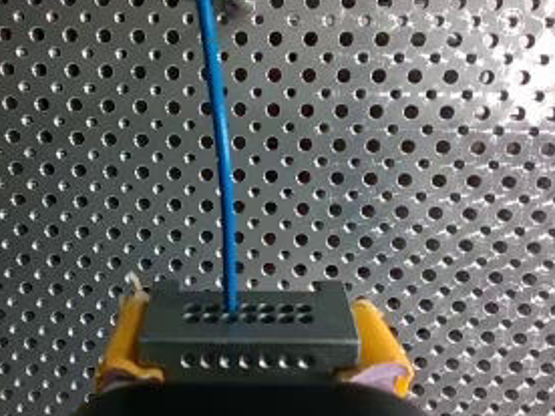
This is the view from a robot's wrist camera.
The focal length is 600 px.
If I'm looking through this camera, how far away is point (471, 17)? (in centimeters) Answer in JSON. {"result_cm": 34.9}
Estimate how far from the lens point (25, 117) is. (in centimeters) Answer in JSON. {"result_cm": 36.5}
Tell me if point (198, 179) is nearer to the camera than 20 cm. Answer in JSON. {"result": false}
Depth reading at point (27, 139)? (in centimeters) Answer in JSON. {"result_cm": 36.7}
